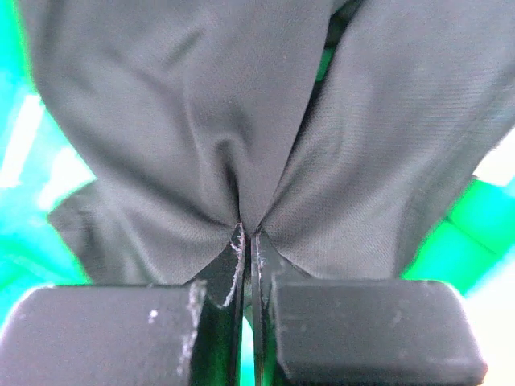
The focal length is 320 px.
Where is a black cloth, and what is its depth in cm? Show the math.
Position in the image: (183, 100)
Edges: (71, 141), (496, 141)
Size in the image = 496 - 71 = 425 px
Physical size: about 19.7 cm
Depth = focal length * physical size / size in the image = 320 * 19.7 / 425 = 14.8 cm
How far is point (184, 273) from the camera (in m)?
0.160
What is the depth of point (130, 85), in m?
0.145
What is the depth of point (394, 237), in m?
0.152
